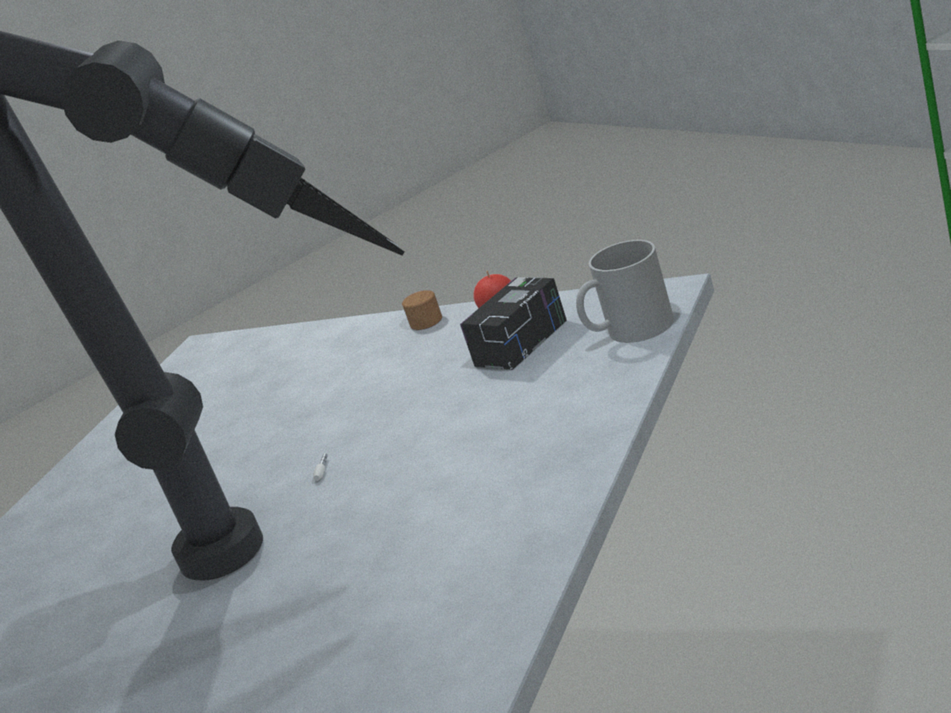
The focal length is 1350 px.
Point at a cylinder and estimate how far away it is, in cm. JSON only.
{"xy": [422, 310], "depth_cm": 194.9}
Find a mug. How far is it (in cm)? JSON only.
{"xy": [628, 292], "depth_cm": 169.3}
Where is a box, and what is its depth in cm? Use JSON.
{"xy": [513, 322], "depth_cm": 175.6}
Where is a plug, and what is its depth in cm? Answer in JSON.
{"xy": [320, 468], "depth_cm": 165.9}
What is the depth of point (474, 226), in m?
4.89
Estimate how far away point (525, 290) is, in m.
1.81
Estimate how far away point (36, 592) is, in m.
1.62
